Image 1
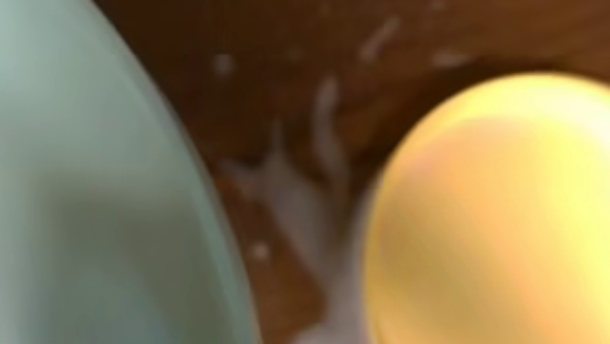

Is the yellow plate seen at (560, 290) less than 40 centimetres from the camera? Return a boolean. True
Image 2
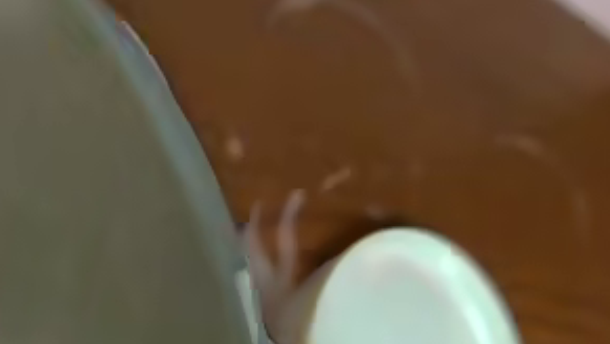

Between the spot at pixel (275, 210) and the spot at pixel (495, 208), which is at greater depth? The spot at pixel (495, 208).
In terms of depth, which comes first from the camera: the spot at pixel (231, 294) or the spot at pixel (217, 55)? The spot at pixel (231, 294).
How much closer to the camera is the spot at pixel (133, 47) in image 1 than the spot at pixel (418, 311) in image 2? 14.3 centimetres.
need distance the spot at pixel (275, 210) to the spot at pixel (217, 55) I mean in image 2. About 9.7 centimetres.
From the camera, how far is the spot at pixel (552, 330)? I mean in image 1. About 32.1 centimetres.
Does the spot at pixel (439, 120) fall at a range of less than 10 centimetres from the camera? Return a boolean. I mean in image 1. False
